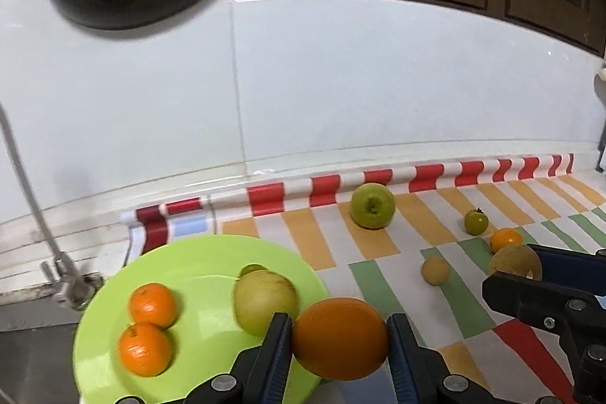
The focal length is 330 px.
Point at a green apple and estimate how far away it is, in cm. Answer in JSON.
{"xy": [374, 205], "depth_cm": 34.1}
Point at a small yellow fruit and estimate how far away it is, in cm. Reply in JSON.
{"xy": [436, 270], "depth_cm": 28.4}
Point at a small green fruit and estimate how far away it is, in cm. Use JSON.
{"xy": [474, 219], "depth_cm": 34.4}
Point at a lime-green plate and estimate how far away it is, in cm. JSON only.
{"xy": [202, 267], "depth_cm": 29.3}
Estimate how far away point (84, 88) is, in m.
0.239
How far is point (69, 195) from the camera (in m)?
0.298
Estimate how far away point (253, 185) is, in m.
0.359
